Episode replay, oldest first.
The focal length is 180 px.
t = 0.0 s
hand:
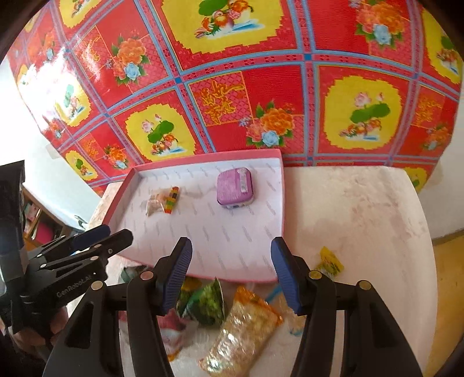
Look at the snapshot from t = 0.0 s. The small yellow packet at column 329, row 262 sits 14.5 cm from the camera.
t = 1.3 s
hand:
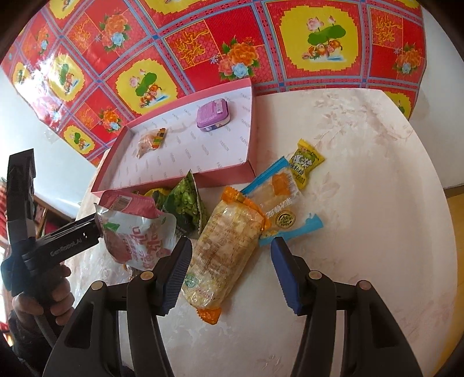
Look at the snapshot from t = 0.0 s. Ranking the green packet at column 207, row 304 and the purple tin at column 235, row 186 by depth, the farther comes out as the purple tin.
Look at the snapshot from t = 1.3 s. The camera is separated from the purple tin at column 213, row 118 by 22.2 cm.
